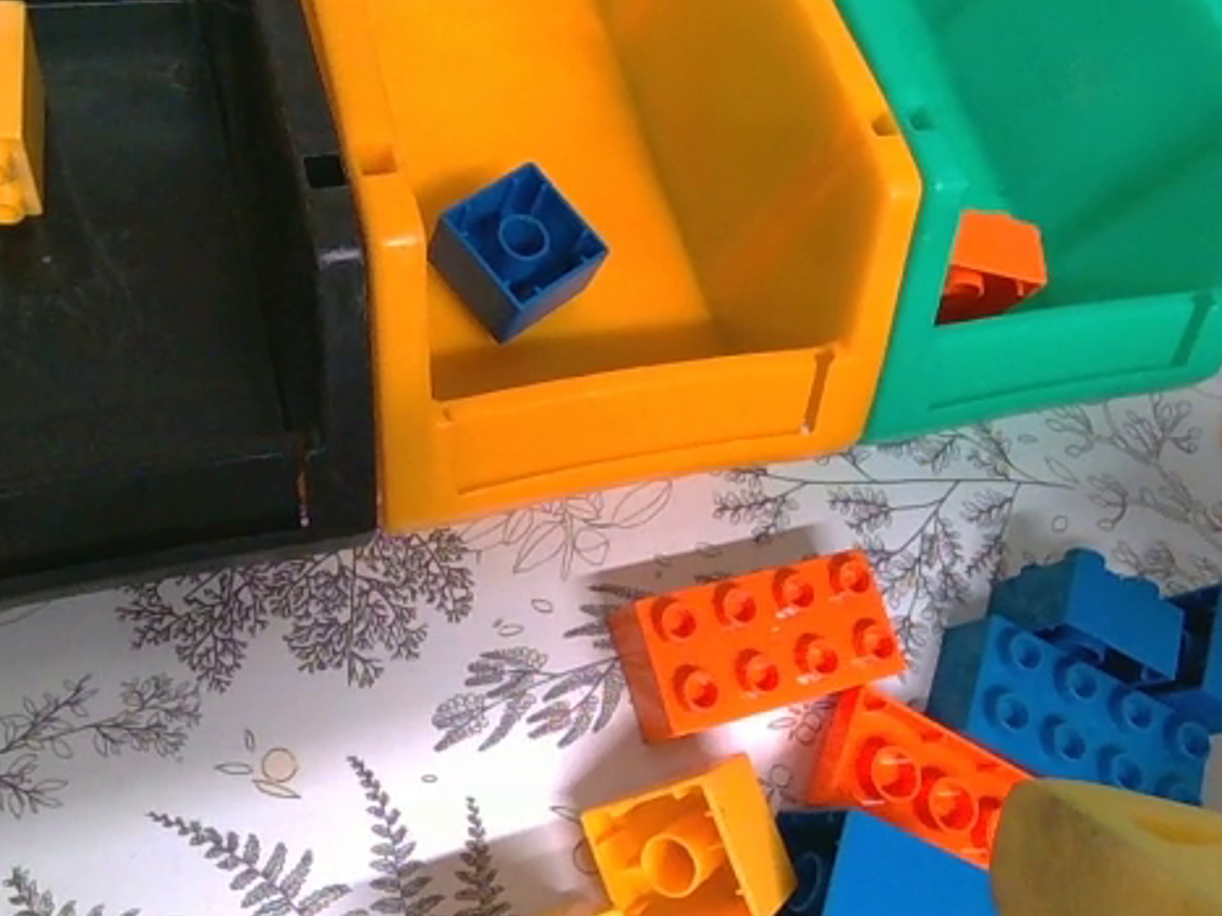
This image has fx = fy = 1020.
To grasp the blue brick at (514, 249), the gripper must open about 36 mm.
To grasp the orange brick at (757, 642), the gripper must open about 31 mm.
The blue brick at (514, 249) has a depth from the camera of 262 mm.
